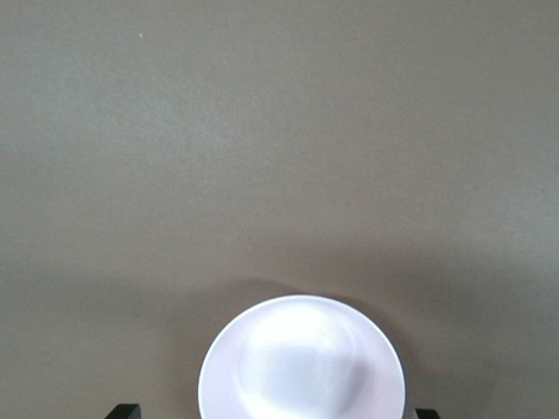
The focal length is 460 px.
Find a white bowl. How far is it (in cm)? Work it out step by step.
Pixel: (300, 392)
Opposite edges: (198, 394), (404, 394)
Size in pixels = 404 - 198 = 206 px
Real size ≈ 12.1 cm
Distance = focal length · real size / size in pixels = 460 · 12.1 / 206 = 27.0 cm
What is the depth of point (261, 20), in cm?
27.6
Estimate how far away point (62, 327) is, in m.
0.30
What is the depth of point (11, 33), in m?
0.27
